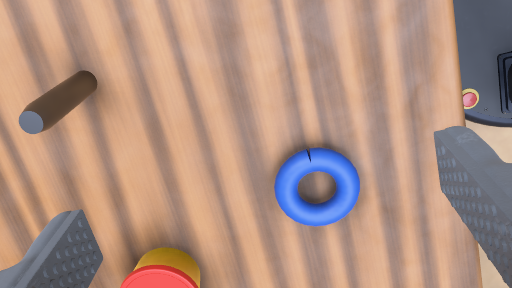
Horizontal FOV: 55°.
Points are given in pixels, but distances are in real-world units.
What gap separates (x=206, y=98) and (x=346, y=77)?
14.7 centimetres

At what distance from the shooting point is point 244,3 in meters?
0.479

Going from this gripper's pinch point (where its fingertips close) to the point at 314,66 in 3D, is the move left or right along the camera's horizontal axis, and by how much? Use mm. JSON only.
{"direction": "right", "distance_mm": 59}

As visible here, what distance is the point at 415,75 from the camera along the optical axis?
1.643ft

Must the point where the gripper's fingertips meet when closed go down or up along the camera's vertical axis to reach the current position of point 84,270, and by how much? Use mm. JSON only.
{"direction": "down", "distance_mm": 21}

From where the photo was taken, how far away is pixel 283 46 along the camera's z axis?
1.619 feet

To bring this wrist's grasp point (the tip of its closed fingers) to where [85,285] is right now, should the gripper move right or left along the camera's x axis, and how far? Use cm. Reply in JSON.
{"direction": "left", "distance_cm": 5.2}

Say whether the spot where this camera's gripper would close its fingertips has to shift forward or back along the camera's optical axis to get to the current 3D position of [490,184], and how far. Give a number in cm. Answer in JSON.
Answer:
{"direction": "back", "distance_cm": 4.4}

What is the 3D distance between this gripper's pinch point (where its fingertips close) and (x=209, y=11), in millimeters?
362

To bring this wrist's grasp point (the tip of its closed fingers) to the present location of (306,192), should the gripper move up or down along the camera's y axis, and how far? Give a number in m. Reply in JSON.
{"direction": "down", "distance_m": 0.037}

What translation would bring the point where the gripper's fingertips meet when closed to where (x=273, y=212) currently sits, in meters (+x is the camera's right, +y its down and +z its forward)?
(0.020, 0.062, 0.410)

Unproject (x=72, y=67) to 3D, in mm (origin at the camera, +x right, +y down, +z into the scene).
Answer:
(-190, -79, 508)

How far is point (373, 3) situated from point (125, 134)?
29.1 cm

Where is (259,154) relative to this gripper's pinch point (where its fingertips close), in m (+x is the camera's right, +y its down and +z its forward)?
(0.003, -0.006, 0.383)

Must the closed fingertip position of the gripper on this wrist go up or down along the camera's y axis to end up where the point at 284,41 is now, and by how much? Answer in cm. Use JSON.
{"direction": "up", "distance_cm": 12.0}

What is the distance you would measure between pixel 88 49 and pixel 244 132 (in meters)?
0.181

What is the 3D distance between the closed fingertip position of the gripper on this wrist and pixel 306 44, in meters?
0.360

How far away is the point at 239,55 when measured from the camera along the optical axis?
49.8cm

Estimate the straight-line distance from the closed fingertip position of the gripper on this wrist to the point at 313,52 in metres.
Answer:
0.361

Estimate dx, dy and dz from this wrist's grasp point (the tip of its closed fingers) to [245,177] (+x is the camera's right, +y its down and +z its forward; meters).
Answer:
(-0.012, 0.020, 0.394)
